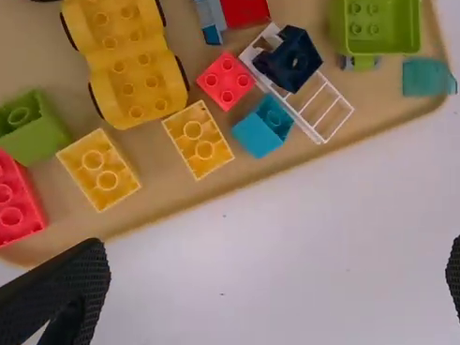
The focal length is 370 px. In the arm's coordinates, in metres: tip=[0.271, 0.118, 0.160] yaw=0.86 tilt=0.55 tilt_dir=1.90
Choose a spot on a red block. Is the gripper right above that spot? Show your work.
Red block: at (6, 209)
Where the gripper would land: (206, 175)
Error right in the image ≈ -0.131 m
Error up in the image ≈ -0.020 m
Image right, in the arm's axes = (cos(yaw), sin(yaw)) = (cos(0.86), sin(0.86)) = (0.652, 0.758)
Image up, in the arm's axes = (-sin(yaw), cos(yaw)) = (-0.758, 0.652)
Move = error right × image right + error up × image up = -0.131 × (0.652, 0.758) + (-0.020) × (-0.758, 0.652) = (-0.070, -0.112) m
New position = tip + move = (0.271, 0.118) + (-0.070, -0.112) = (0.201, 0.006) m
Distance to move = √((-0.070)² + (-0.112)²) = 0.132 m
Lined up (within 0.02 m)? 0.132 ≥ 0.02, so no
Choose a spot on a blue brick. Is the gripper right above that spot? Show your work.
Blue brick: at (262, 132)
Where the gripper would land: (206, 175)
Error right in the image ≈ 0.039 m
Error up in the image ≈ 0.030 m
Image right, in the arm's axes = (cos(yaw), sin(yaw)) = (cos(0.86), sin(0.86)) = (0.652, 0.758)
Image up, in the arm's axes = (-sin(yaw), cos(yaw)) = (-0.758, 0.652)
Move = error right × image right + error up × image up = 0.039 × (0.652, 0.758) + 0.030 × (-0.758, 0.652) = (0.003, 0.049) m
New position = tip + move = (0.271, 0.118) + (0.003, 0.049) = (0.274, 0.167) m
Distance to move = √(0.003² + 0.049²) = 0.049 m
Lined up (within 0.02 m)? 0.049 ≥ 0.02, so no
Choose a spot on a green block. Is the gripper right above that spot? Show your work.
Green block: at (29, 130)
Where the gripper would land: (206, 175)
Error right in the image ≈ -0.110 m
Error up in the image ≈ 0.032 m
Image right, in the arm's axes = (cos(yaw), sin(yaw)) = (cos(0.86), sin(0.86)) = (0.652, 0.758)
Image up, in the arm's axes = (-sin(yaw), cos(yaw)) = (-0.758, 0.652)
Move = error right × image right + error up × image up = -0.110 × (0.652, 0.758) + 0.032 × (-0.758, 0.652) = (-0.096, -0.063) m
New position = tip + move = (0.271, 0.118) + (-0.096, -0.063) = (0.175, 0.055) m
Distance to move = √((-0.096)² + (-0.063)²) = 0.115 m
Lined up (within 0.02 m)? 0.115 ≥ 0.02, so no
